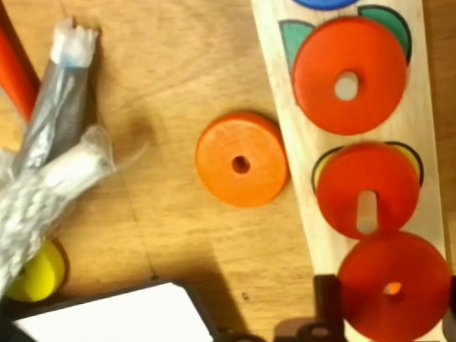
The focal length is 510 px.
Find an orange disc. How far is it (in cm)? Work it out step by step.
Location: (351, 68)
Opposite edges: (349, 17), (349, 134)
Size in pixels = 134 - 17 = 117 px
Real size ≈ 3.8 cm
Depth = focal length × real size / size in pixels = 510 × 3.8 / 117 = 16.6 cm
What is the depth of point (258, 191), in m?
0.198
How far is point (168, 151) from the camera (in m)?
0.204
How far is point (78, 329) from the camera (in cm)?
22.3
